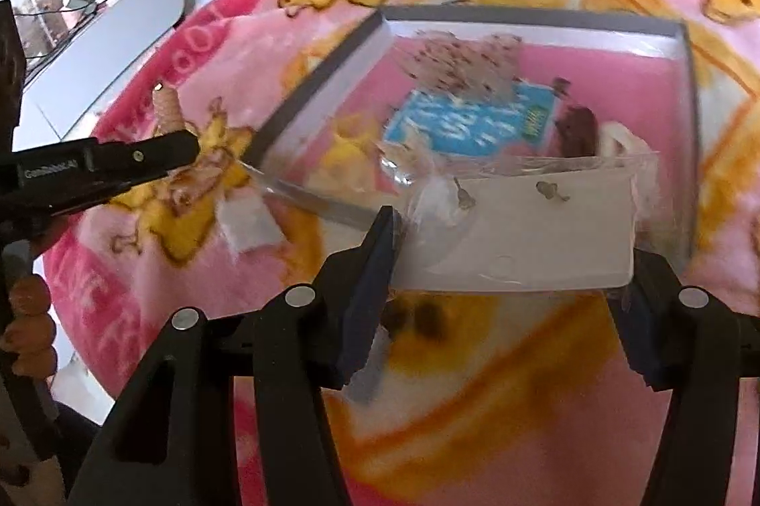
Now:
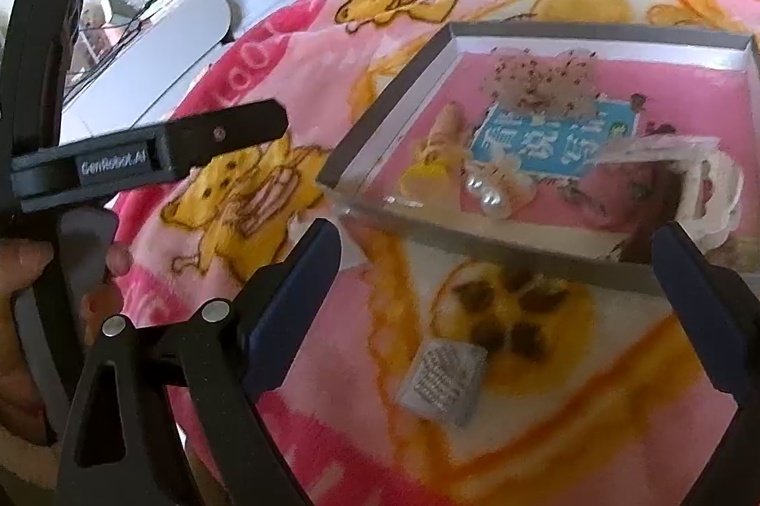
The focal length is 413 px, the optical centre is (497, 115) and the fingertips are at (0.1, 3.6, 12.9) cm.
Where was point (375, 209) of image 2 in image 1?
[295, 188]
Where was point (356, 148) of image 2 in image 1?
[281, 129]
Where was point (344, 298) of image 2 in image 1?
[261, 275]
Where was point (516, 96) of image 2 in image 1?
[437, 78]
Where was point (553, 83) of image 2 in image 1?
[475, 66]
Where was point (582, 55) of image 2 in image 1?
[506, 39]
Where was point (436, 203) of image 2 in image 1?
[353, 183]
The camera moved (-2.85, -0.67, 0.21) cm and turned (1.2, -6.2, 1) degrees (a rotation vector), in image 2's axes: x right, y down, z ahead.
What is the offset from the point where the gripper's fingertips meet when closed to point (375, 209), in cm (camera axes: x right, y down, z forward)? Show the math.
Match in image 1: (295, 188)
Lens distortion: too large to triangulate
Depth by eye ≈ 25.2 cm
Right of the camera ≈ -7.8 cm
Down from the camera ≈ 6.0 cm
Offset = (right, down, depth) - fingertips = (-7.8, 6.0, 25.2) - (0.1, 3.6, 12.9) = (-7.9, 2.4, 12.3) cm
Between the fingers? no
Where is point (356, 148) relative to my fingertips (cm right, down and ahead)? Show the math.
Match in image 1: (281, 129)
Lens distortion: too large to triangulate
Depth by eye ≈ 32.1 cm
Right of the camera ≈ -11.5 cm
Down from the camera ≈ 2.7 cm
Offset = (right, down, depth) - fingertips = (-11.5, 2.7, 32.1) - (0.1, 3.6, 12.9) = (-11.6, -0.9, 19.2) cm
Between the fingers? no
